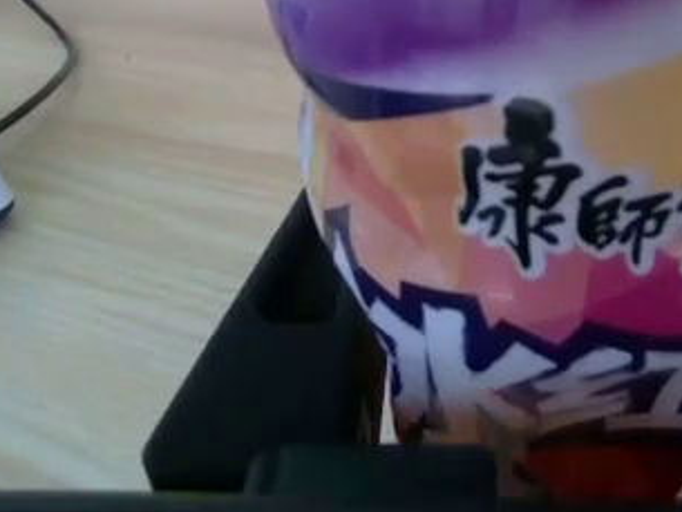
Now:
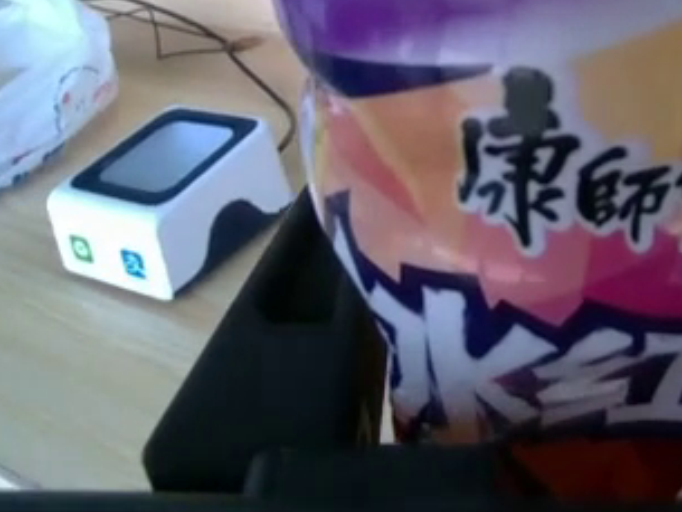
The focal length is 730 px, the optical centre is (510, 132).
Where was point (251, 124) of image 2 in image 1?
out of view
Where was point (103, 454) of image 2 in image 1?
out of view
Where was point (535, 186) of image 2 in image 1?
moved
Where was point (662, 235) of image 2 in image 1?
moved
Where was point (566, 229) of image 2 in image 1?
moved
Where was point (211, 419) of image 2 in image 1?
on the gripper
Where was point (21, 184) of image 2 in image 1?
out of view
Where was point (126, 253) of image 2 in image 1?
out of view
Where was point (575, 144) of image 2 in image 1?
moved
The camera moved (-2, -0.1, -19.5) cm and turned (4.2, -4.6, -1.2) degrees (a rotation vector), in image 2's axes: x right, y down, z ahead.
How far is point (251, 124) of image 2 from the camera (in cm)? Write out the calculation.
Match in image 1: out of view, so can't triangulate
Estimated depth ≈ 44.4 cm
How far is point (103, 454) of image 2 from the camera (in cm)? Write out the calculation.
Match in image 1: out of view, so can't triangulate
Estimated depth ≈ 31.7 cm
